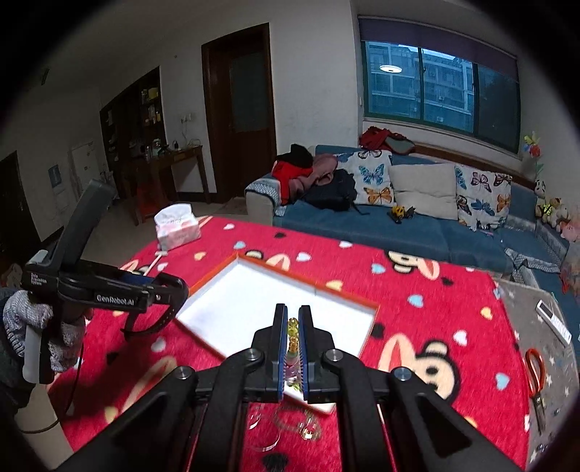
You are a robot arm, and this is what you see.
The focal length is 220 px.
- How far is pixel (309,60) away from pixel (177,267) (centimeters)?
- 208.1 centimeters
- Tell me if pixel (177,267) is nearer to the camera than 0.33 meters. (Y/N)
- N
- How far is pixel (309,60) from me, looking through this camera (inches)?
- 58.0 inches
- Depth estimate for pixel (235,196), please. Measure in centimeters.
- 284.4 centimeters
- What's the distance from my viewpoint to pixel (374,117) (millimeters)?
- 2064 millimeters
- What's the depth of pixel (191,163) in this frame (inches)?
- 100.3 inches
